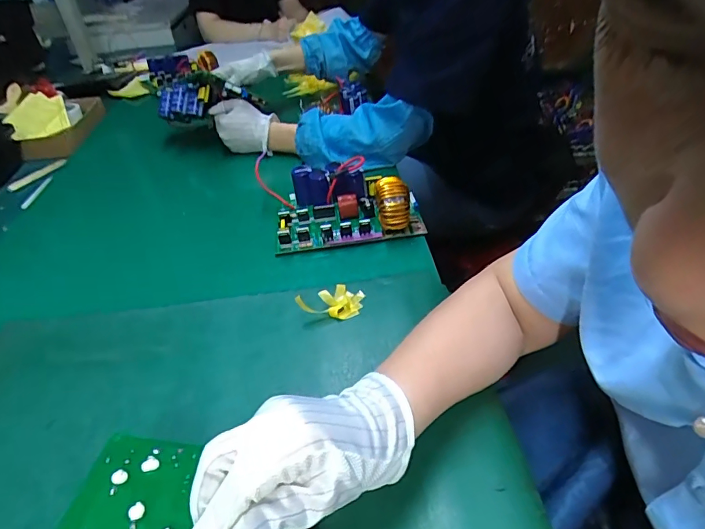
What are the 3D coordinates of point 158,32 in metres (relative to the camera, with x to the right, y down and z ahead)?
(-0.647, -0.772, 1.517)

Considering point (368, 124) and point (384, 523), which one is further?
point (368, 124)

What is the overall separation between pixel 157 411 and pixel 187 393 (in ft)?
0.09

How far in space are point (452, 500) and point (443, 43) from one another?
1.890 ft

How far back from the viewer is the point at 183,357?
0.46 m

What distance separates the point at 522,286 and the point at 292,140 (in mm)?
527

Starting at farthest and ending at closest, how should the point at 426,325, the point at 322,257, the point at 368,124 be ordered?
the point at 368,124, the point at 322,257, the point at 426,325

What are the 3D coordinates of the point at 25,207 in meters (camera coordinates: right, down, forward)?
(-0.527, -0.092, 0.734)

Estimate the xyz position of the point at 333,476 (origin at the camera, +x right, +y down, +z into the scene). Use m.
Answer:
(-0.010, 0.115, 0.247)

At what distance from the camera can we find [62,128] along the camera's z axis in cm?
86.0

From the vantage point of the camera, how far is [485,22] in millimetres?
659

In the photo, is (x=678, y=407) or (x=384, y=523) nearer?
(x=678, y=407)

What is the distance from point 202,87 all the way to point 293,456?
0.69m

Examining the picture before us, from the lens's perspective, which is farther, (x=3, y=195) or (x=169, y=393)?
(x=3, y=195)

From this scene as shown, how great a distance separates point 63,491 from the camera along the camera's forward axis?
360 mm

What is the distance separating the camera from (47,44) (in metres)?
1.32

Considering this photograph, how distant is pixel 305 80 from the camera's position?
103.4cm

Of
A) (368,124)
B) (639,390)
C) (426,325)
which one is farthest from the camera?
(368,124)

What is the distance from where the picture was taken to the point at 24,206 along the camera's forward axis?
2.406 ft

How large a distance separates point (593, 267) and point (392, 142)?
45.4 cm

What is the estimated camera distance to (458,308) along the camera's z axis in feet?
1.32

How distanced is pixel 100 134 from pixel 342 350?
751mm

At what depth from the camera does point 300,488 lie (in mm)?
244
